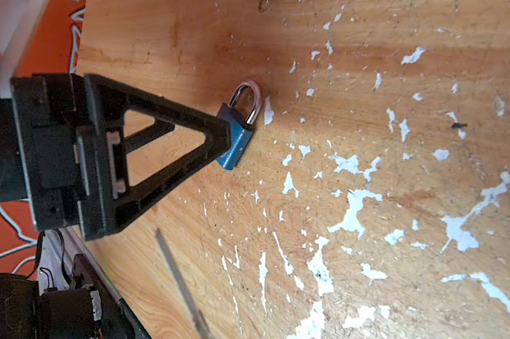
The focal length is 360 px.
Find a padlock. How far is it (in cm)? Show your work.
Position in the image: (241, 128)
Endpoints: (222, 167), (249, 79)
Size in the image = sqrt((249 - 222)**2 + (167 - 79)**2) = 92 px
Actual size ~ 6.6 cm
Depth = focal length * actual size / size in the image = 360 * 6.6 / 92 = 25.8 cm
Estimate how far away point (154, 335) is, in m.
0.361
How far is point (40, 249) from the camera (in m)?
0.700
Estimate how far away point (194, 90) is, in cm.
33.5
